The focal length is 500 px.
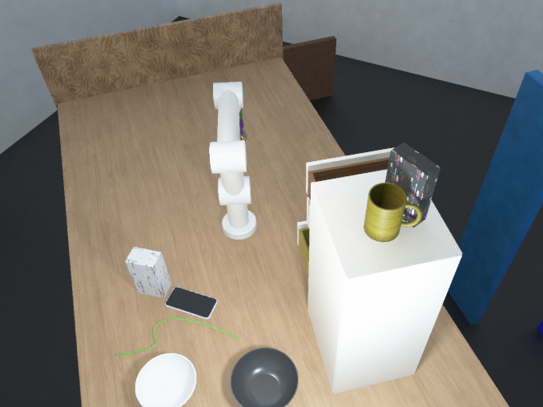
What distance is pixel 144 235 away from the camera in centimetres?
178.9

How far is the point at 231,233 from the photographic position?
5.700 feet

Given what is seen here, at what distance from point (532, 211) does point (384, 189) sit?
3.850 ft

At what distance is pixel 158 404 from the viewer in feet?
4.507

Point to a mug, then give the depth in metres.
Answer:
(387, 219), 0.969 metres

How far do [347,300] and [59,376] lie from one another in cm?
195.3

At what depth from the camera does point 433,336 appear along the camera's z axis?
147.9cm

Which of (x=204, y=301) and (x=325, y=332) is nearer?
(x=325, y=332)

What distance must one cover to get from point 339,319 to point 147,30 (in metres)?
1.672

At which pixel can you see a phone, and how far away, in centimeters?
(191, 303), 158.4 centimeters

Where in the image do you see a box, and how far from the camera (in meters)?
[412,178], 0.967 meters

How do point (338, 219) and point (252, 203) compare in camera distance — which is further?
point (252, 203)

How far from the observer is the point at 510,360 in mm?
2394

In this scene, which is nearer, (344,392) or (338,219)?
(338,219)

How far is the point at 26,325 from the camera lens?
104.10 inches

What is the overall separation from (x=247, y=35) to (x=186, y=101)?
44.2 centimetres

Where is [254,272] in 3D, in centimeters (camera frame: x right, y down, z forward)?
(-5.7, 22.9, 166.2)

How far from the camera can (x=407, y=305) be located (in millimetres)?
1096

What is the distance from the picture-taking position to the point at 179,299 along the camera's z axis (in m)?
1.596

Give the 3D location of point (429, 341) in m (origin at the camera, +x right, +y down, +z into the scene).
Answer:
(0.468, 0.409, 1.470)
